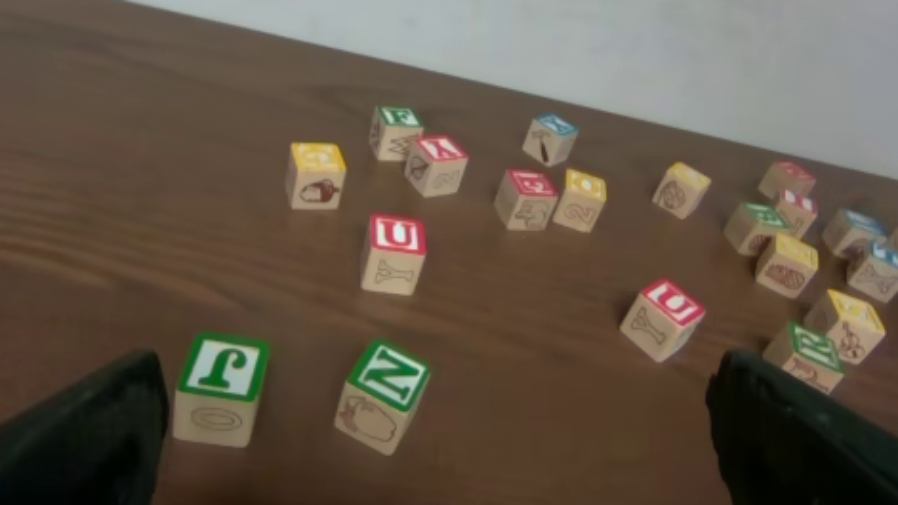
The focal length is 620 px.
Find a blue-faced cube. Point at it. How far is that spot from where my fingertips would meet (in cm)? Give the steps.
Where the fingertips would meet: pixel (427, 386), depth ≈ 9.5 cm
Blue-faced cube: pixel (550, 140), depth ≈ 50.5 cm
Ahead = object depth - fingertip depth = 50.5 - 9.5 = 41.0 cm
Right of the fingertips ≈ 9.6 cm
Down from the fingertips ≈ -5.6 cm
Straight-line distance = √(ahead² + right² + down²) = √(41.0² + 9.6² + (-5.6)²) = 42.5 cm
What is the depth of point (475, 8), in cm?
59.0
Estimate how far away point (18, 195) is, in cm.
33.4
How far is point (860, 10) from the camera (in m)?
0.595
